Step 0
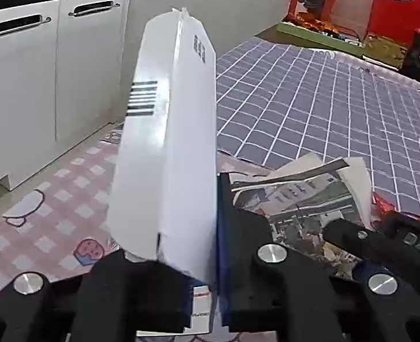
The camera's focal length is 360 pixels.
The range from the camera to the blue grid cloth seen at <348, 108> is 23.7 inches.
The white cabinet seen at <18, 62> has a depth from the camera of 39.5 inches.
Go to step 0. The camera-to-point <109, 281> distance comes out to 2.7 inches.
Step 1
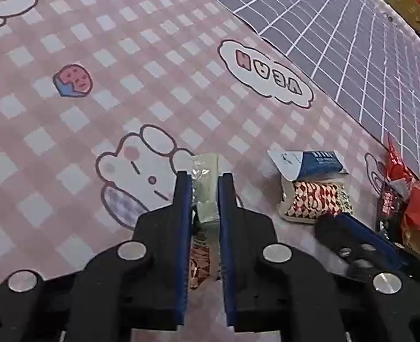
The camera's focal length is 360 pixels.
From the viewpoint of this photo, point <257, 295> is 3.0 inches away.
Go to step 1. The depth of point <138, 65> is 8.5 inches.
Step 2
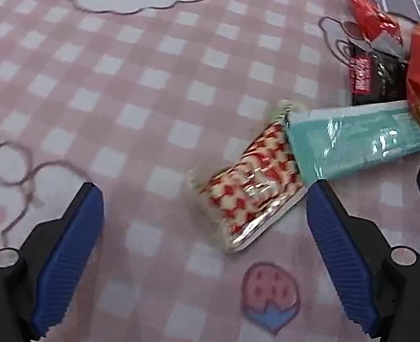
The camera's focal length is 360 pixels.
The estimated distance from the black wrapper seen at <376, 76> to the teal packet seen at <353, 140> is 1.9 inches.
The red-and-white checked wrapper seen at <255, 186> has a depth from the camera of 5.2 inches.
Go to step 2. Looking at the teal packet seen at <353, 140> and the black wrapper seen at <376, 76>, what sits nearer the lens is the teal packet.
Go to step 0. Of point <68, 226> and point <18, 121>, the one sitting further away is point <18, 121>.
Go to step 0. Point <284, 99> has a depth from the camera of 22.7 inches.
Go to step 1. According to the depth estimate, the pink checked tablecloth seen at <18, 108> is 6.1 inches from the camera.
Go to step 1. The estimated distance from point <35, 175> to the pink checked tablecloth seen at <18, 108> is 1.5 inches.
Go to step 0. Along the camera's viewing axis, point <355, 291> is 2.7 inches out.
